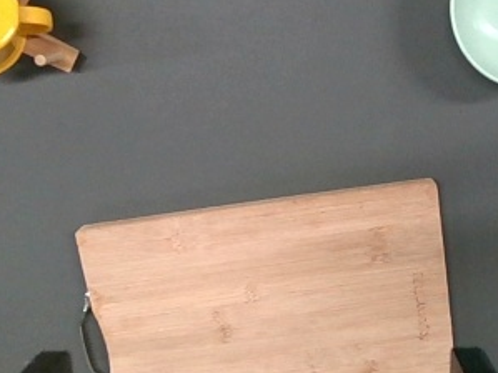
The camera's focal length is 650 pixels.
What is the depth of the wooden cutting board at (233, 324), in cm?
61.6
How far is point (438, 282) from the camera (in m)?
0.601
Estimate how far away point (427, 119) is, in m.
0.583
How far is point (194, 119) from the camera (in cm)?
58.2
